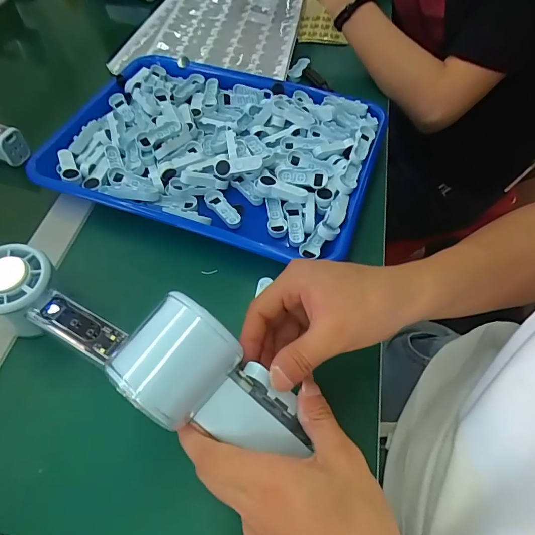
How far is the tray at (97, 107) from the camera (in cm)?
42.0
